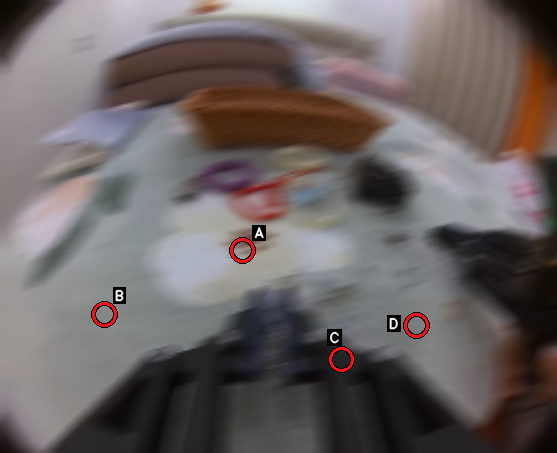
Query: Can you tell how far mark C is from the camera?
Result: 6.4cm.
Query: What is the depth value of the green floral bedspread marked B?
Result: 9.9cm.
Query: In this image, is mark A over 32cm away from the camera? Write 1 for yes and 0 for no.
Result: 0
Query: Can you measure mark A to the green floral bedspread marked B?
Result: 10.6cm.
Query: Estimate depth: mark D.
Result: 11.2cm.
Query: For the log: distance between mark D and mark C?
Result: 8.7cm.
